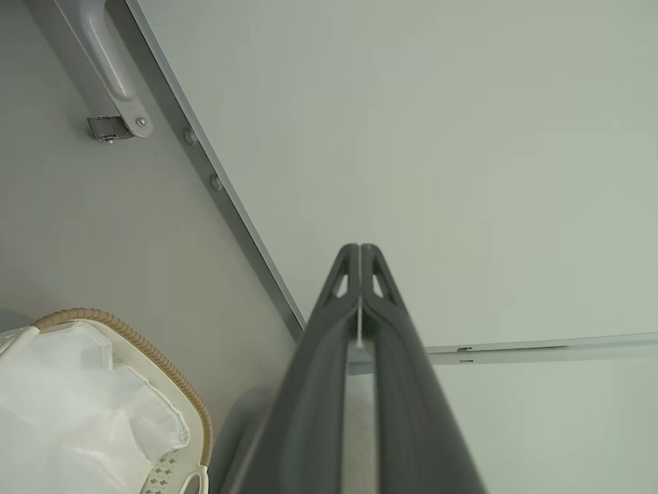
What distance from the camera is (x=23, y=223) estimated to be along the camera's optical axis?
435mm

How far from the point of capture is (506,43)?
1.461ft

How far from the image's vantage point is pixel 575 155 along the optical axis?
0.512 meters

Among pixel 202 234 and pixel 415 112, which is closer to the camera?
pixel 415 112

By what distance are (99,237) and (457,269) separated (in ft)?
2.187

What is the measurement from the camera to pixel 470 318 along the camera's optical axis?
2.597ft

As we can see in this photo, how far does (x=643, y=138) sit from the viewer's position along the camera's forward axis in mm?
467

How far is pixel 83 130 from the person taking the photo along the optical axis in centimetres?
52.0

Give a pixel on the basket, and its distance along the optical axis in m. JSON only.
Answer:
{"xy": [137, 337], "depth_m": 0.401}

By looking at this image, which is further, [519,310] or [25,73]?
[519,310]

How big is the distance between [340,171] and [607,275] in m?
0.582

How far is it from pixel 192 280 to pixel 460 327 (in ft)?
2.074

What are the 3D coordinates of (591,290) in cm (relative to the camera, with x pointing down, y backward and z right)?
(9.4, -66.6, 56.0)

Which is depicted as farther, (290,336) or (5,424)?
(290,336)

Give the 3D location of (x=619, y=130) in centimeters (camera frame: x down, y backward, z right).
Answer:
(-18.1, -47.0, 45.3)

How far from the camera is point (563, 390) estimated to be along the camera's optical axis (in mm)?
876

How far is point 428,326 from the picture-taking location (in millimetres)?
837

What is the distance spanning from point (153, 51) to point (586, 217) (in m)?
0.832
